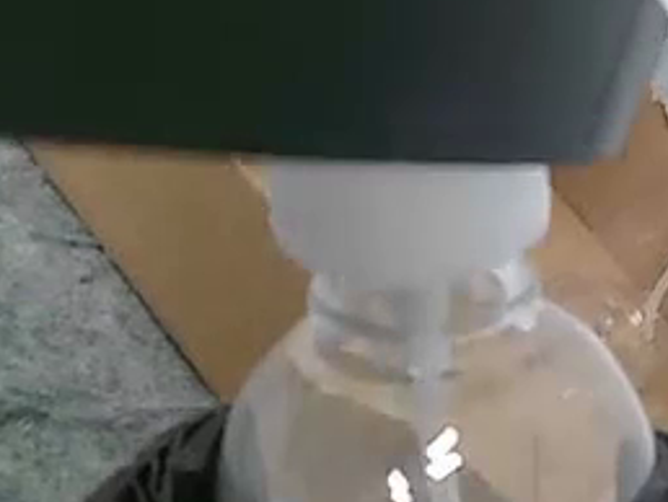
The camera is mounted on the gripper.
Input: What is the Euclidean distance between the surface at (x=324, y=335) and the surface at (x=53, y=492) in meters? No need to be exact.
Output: The distance of the surface at (x=324, y=335) from the surface at (x=53, y=492) is about 0.14 m.
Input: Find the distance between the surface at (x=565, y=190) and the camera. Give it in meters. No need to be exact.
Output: Relative to the camera, the surface at (x=565, y=190) sits at a depth of 0.36 m.
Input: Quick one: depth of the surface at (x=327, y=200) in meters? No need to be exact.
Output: Seen from the camera, the surface at (x=327, y=200) lies at a depth of 0.10 m.
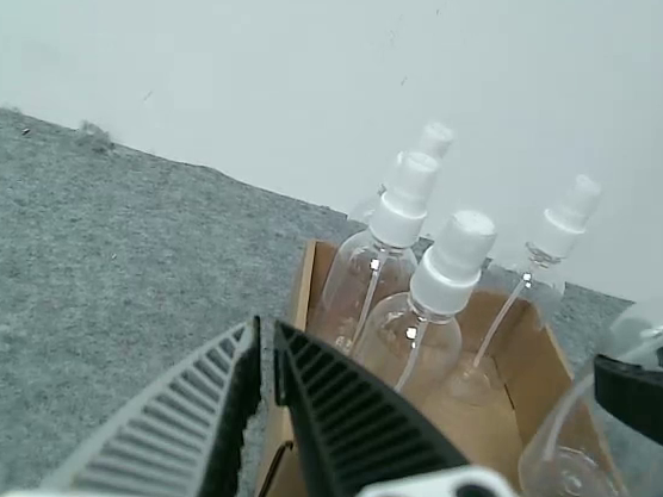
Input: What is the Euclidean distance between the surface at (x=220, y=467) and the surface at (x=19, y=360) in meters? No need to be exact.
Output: The distance of the surface at (x=220, y=467) from the surface at (x=19, y=360) is about 0.19 m.
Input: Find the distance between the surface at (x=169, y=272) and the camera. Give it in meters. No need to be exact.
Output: Relative to the camera, the surface at (x=169, y=272) sits at a depth of 0.31 m.
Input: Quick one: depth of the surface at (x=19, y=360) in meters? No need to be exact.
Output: Seen from the camera, the surface at (x=19, y=360) lies at a depth of 0.24 m.
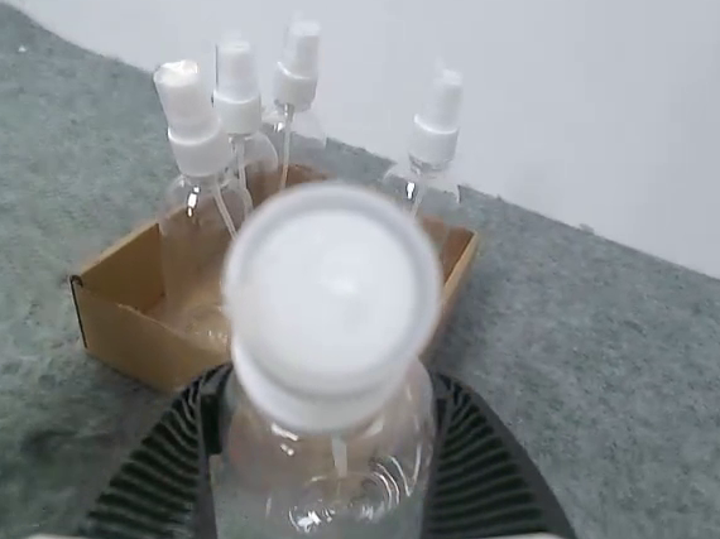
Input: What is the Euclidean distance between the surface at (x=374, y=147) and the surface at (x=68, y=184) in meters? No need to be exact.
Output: The distance of the surface at (x=374, y=147) from the surface at (x=68, y=184) is about 0.24 m.
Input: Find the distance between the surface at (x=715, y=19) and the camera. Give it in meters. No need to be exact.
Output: Relative to the camera, the surface at (x=715, y=19) sits at a depth of 0.34 m.
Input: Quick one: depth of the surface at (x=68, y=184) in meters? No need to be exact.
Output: Seen from the camera, the surface at (x=68, y=184) lies at a depth of 0.40 m.
